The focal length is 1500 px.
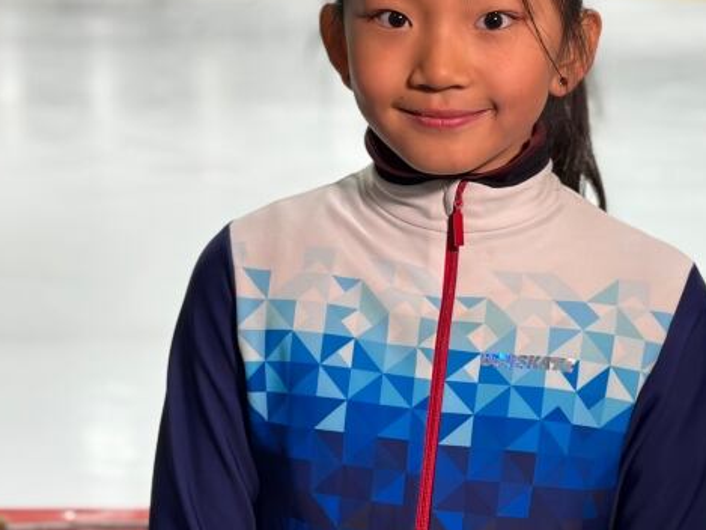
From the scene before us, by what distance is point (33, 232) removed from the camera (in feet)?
12.1

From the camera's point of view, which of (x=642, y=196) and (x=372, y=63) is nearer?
(x=372, y=63)

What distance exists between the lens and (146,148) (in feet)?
15.4

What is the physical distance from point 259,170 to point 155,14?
13.5 ft

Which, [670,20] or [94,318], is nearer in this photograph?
[94,318]

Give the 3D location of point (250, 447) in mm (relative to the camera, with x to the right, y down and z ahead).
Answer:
(-63, 113, 931)

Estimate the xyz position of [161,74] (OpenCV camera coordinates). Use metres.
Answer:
(-0.79, -0.79, 6.22)

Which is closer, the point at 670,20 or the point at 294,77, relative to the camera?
the point at 294,77

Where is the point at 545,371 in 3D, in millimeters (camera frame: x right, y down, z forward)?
(115, 64, 895)

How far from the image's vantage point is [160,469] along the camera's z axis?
0.91 m

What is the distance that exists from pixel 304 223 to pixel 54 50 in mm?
6080

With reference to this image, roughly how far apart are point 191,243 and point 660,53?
3957 millimetres

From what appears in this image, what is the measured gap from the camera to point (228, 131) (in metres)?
5.02

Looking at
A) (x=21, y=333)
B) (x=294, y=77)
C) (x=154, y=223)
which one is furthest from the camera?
(x=294, y=77)

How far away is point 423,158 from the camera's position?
0.84m

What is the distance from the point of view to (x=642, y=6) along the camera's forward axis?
29.8 feet

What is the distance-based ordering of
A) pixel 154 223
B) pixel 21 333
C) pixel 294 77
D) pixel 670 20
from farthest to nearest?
pixel 670 20 → pixel 294 77 → pixel 154 223 → pixel 21 333

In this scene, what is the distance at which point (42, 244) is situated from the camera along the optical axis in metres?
3.58

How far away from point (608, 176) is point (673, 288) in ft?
11.1

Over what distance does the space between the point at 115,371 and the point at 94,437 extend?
349mm

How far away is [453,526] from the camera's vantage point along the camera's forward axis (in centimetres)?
89

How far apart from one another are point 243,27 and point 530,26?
7.09 m

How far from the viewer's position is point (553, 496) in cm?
90
